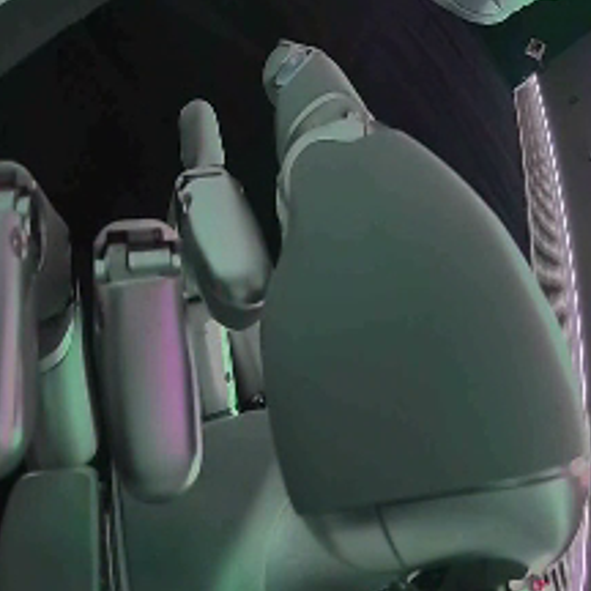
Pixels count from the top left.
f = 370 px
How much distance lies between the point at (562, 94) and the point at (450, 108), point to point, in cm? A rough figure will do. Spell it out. one hundred fifteen centimetres
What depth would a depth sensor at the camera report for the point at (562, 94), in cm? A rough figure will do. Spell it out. one hundred eighty-nine centimetres
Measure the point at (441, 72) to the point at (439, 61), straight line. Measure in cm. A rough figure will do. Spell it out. six centimetres
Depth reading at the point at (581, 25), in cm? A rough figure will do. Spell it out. one hundred eighty-three centimetres
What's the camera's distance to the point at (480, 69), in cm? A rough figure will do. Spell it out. one hundred ninety-one centimetres
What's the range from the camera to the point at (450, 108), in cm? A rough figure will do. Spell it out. one hundred fifty-three centimetres
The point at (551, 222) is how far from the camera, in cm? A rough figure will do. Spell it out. one hundred sixty-six centimetres
